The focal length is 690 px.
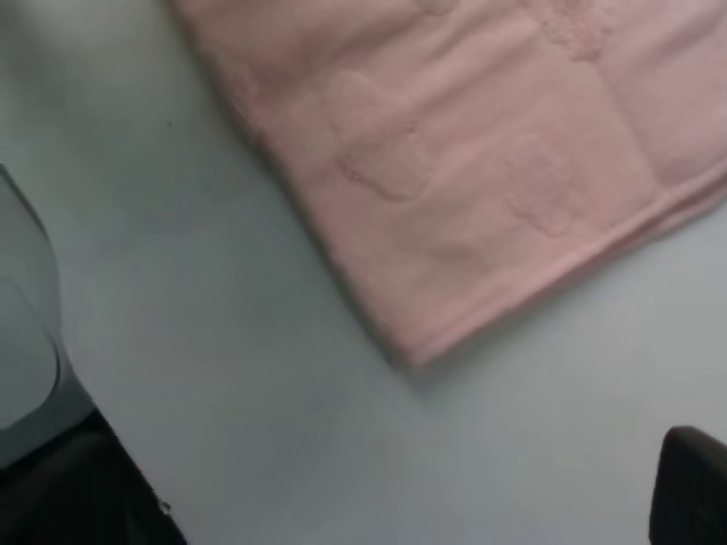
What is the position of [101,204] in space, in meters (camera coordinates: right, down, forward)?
(-0.098, -0.026, 0.259)

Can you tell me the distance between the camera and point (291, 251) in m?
0.262

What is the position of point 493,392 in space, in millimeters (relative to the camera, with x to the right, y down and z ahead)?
(51, 47, 277)

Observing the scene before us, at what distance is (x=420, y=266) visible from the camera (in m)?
0.267

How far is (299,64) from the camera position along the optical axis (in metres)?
0.254

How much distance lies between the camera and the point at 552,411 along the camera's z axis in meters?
0.279

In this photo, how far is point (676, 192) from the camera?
26.5 cm

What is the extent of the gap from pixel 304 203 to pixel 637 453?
0.548 feet

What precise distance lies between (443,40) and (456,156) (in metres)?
0.042

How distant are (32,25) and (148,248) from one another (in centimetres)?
8.8

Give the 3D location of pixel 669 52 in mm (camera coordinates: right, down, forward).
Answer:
(111, -82, 256)

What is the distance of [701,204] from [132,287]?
21.8 centimetres

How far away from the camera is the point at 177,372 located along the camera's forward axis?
0.266 metres

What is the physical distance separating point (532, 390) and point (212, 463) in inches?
5.09

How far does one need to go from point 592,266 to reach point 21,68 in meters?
0.224

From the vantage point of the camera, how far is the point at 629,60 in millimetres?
256

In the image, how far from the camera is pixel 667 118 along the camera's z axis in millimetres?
260

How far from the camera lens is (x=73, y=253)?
0.260m
